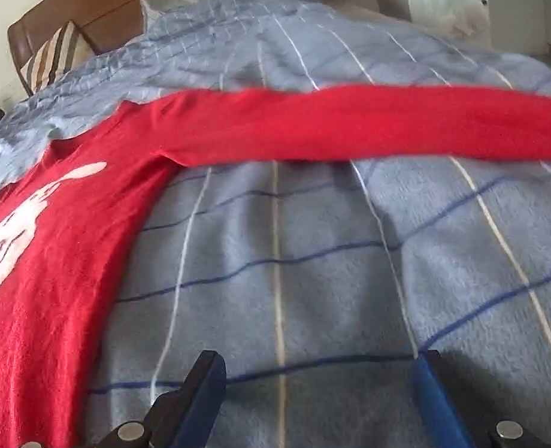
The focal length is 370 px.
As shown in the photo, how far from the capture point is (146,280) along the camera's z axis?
17.2 centimetres

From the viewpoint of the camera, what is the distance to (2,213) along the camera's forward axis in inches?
14.31

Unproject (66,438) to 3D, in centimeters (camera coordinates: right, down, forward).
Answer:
(-8.6, 8.0, 11.0)

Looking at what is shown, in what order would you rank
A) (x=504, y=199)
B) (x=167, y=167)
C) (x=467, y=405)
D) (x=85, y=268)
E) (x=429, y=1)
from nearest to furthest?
1. (x=467, y=405)
2. (x=504, y=199)
3. (x=85, y=268)
4. (x=167, y=167)
5. (x=429, y=1)

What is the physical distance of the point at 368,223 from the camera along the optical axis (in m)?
0.160

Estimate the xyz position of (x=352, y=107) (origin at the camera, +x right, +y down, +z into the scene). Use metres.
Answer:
(0.049, -0.078, 0.231)

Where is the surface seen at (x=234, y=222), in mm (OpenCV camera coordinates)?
(-20, -1, 182)

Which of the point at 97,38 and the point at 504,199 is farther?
the point at 97,38

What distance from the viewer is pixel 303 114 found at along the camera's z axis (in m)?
0.249

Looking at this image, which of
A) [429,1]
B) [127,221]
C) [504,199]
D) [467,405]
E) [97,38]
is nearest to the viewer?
[467,405]

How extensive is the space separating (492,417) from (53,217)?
1.031 ft

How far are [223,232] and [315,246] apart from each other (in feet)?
0.163

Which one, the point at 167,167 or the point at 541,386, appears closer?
the point at 541,386

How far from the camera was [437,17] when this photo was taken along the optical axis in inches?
50.06

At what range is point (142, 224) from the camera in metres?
0.213

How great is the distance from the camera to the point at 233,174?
22.4cm

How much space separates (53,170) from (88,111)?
0.350 meters

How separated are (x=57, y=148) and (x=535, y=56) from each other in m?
2.531

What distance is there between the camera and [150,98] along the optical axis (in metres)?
0.479

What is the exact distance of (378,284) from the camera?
133 millimetres

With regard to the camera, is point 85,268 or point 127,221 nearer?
point 85,268

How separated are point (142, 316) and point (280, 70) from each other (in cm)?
31.3

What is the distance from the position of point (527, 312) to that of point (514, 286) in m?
0.011
